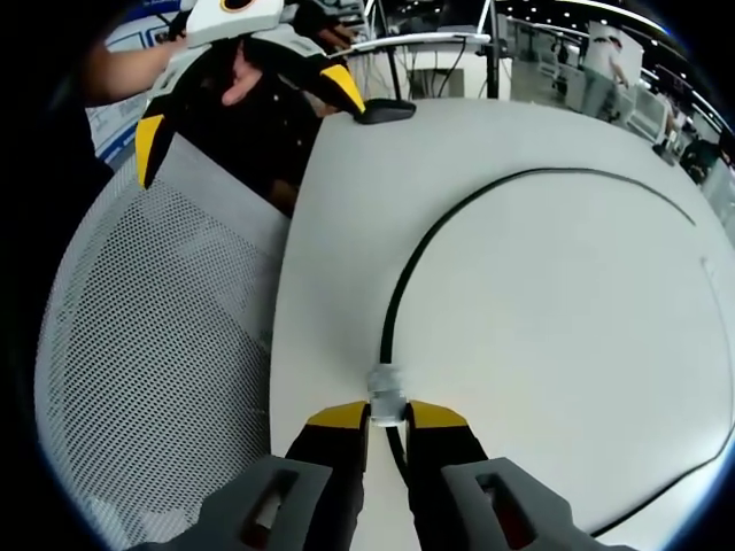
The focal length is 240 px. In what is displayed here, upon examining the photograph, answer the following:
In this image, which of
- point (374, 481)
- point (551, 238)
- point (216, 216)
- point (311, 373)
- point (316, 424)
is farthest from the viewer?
point (216, 216)

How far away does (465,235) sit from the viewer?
180 millimetres

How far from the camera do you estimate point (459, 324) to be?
0.477 feet

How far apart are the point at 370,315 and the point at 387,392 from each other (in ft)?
0.197

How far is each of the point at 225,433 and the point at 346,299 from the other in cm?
14.7

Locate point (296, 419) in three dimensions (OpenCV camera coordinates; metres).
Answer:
(-0.052, 0.084, 0.130)

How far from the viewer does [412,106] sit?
305mm

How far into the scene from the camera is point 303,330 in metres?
0.161

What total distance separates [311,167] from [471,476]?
32.6cm

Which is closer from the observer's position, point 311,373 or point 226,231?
point 311,373

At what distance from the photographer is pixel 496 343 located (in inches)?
5.30

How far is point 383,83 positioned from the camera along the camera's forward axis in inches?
45.67

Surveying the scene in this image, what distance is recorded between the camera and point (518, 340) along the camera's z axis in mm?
132

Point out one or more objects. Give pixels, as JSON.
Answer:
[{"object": "white cable gland", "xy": [388, 395]}]

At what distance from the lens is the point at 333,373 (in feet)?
0.467

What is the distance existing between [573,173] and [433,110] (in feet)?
0.819

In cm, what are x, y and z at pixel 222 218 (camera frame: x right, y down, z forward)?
(-15.4, -6.6, 19.6)

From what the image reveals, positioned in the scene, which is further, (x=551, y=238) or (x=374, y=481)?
(x=551, y=238)
